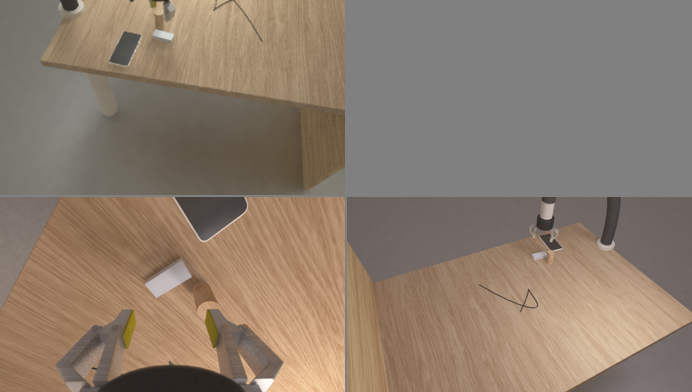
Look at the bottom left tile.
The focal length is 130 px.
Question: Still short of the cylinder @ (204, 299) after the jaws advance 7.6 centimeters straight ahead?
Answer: no

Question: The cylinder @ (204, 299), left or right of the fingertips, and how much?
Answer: right: 4.5 centimeters

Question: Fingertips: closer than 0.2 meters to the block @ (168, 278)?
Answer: yes

